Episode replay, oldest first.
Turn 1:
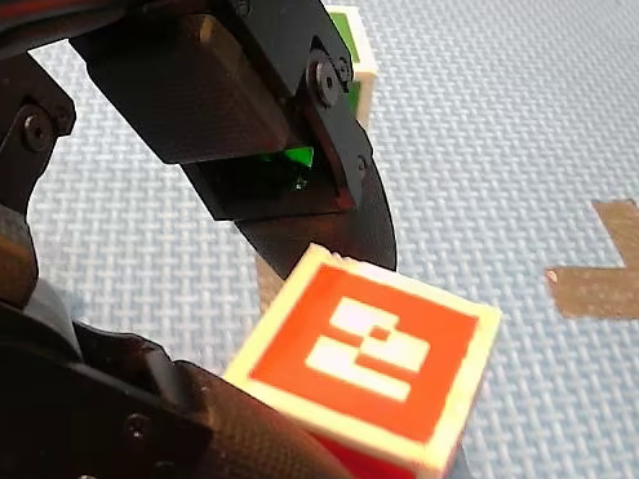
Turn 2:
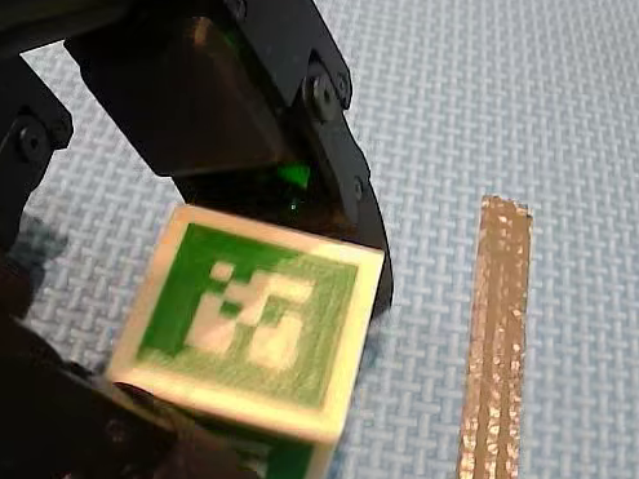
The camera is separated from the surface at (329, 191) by 0.131 metres.
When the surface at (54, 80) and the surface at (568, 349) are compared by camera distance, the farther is the surface at (54, 80).
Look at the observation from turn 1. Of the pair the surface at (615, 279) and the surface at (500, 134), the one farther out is the surface at (500, 134).
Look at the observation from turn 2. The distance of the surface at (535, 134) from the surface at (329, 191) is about 0.095 metres.
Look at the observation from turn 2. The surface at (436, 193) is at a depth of 0.190 metres.
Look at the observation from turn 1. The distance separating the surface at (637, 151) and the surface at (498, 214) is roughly 0.065 metres.
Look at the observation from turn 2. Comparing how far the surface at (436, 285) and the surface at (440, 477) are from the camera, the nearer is the surface at (440, 477).
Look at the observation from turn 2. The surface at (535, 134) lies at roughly 0.208 metres from the camera.
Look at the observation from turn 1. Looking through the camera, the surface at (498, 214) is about 0.218 metres away.
